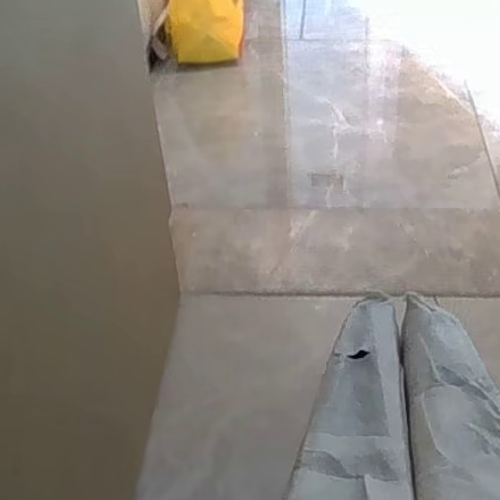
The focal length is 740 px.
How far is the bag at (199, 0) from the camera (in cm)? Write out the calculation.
Physical size: about 18.4 cm
Edge pixels: (168, 0), (243, 0)
Size in the image = 243 - 168 = 75 px
Depth = focal length * physical size / size in the image = 740 * 18.4 / 75 = 181.5 cm
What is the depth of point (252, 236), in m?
1.30
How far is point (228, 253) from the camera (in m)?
1.26
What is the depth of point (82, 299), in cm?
71.0
